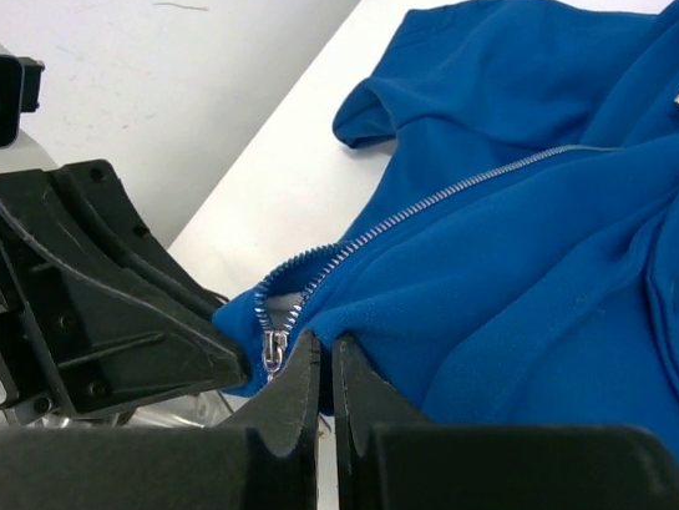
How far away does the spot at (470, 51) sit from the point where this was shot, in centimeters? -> roughly 43.9 cm
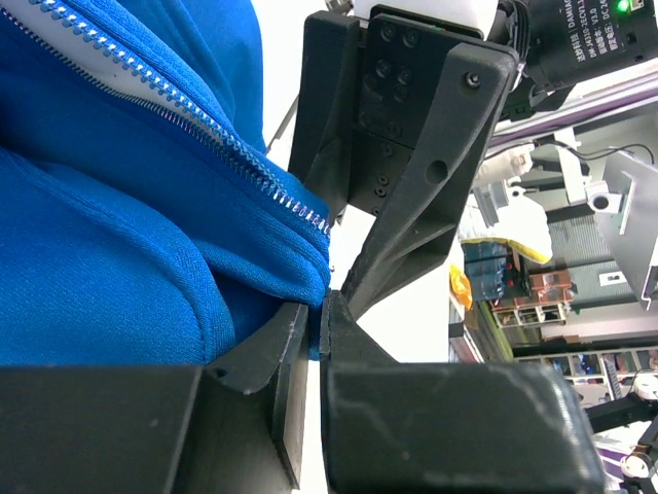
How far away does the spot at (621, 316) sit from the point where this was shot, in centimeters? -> roughly 392.6 cm
